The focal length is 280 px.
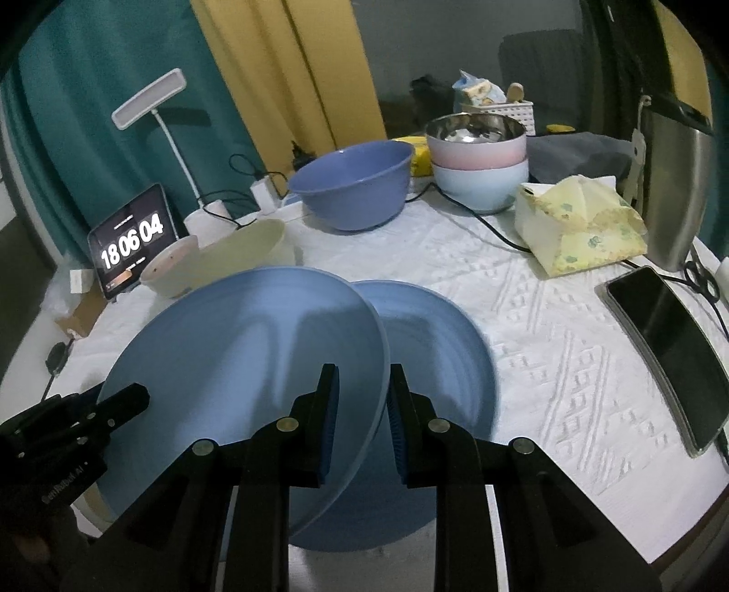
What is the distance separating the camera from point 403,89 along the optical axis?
1.772 feet

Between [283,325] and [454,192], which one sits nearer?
[283,325]

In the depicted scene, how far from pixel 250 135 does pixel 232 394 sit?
0.458 m

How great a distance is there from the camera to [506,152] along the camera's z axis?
0.223 metres

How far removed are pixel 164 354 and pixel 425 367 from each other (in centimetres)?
18.9

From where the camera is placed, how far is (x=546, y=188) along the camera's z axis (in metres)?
0.200

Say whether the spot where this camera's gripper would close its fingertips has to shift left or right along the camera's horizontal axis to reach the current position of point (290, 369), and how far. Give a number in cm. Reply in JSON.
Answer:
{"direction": "left", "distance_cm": 4.9}

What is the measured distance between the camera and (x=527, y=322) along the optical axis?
0.181 meters

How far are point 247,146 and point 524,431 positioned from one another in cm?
60.5

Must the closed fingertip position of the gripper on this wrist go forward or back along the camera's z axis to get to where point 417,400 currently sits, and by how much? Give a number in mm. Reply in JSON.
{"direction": "back", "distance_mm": 37}

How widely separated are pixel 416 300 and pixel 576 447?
0.150m

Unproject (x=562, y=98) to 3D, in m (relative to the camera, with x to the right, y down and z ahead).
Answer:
(0.693, -0.690, 0.592)

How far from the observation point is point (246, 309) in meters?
0.200

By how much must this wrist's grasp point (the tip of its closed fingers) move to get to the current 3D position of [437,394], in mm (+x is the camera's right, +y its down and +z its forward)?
(45, 23, 30)

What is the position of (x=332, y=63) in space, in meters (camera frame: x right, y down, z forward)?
(-0.045, -0.358, 0.318)

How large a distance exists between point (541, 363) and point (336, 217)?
0.847 feet

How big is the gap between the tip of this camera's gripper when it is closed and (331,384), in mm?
29

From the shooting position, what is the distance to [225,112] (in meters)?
0.410

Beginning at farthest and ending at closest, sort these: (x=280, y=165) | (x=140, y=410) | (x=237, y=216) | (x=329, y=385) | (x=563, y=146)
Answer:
(x=237, y=216) > (x=280, y=165) > (x=563, y=146) > (x=140, y=410) > (x=329, y=385)

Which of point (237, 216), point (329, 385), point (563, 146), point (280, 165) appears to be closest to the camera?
point (329, 385)

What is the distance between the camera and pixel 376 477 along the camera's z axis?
0.432 ft

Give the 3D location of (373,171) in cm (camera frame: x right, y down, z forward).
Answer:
(1.7, -18.2, 37.7)

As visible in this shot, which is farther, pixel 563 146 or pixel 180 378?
pixel 563 146

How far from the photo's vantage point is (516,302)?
197mm

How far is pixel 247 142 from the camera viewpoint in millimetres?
466

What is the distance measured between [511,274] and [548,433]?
14.3 centimetres

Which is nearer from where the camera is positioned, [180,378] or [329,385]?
[329,385]
